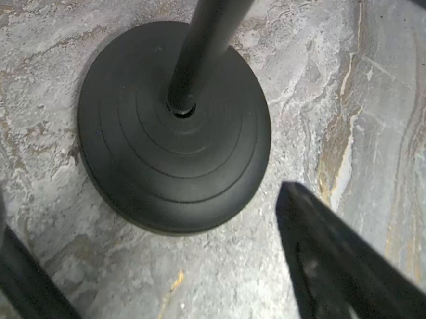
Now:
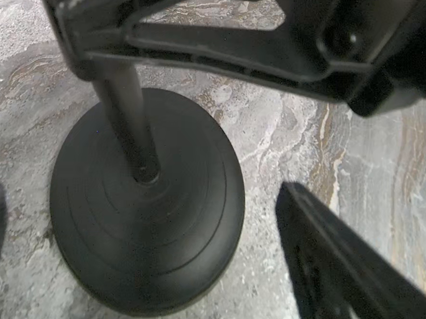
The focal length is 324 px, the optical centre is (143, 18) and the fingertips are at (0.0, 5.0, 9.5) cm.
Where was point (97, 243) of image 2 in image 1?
[126, 166]
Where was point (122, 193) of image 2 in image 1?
[156, 122]
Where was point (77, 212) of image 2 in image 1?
[109, 135]
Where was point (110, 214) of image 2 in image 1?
[143, 141]
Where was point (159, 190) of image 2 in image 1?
[193, 125]
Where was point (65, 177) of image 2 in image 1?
[94, 100]
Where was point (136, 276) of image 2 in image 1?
[164, 201]
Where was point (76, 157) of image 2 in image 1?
[106, 81]
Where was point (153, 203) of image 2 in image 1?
[187, 136]
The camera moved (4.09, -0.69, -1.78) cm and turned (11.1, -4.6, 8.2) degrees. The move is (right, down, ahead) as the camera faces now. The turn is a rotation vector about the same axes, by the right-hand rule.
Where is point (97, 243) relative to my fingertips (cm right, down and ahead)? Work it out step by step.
Same point in image 1: (126, 166)
Lens distortion: small
Without the rotation = (126, 166) rotated by (-11.1, 4.6, -8.2) degrees = (180, 250)
Shift in x = 180 - 97 = 83 px
Pixels from centre = 180 - 143 = 37 px
Depth = (focal length · move right - pixels from centre · move ahead) / shift = (324 · 4.09 - 37 · (-1.78)) / 83 = (1325.16 - (-65.86)) / 83 = 1391.02 / 83 = 16.8 cm
Right of the camera ≈ -2.4 cm
Down from the camera ≈ 10.9 cm
Offset = (right, down, depth) - fingertips = (-2.4, 10.9, 16.8) - (0.0, 5.0, 9.5) = (-2.4, 5.9, 7.3) cm
Is that point where the fingertips would close? no
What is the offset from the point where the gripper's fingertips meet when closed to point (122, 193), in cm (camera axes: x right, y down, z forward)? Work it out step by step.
Same point in image 1: (156, 122)
Lens distortion: small
Without the rotation = (156, 122) rotated by (-11.1, 4.6, -8.2) degrees = (205, 193)
Shift in x = 205 - 122 = 83 px
Pixels from centre = 205 - 143 = 62 px
Depth = (focal length · move right - pixels from centre · move ahead) / shift = (324 · 4.09 - 62 · (-1.78)) / 83 = (1325.16 - (-110.36)) / 83 = 1435.52 / 83 = 17.3 cm
Right of the camera ≈ -1.2 cm
Down from the camera ≈ 8.7 cm
Offset = (right, down, depth) - fingertips = (-1.2, 8.7, 17.3) - (0.0, 5.0, 9.5) = (-1.2, 3.7, 7.8) cm
Is that point where the fingertips would close? no
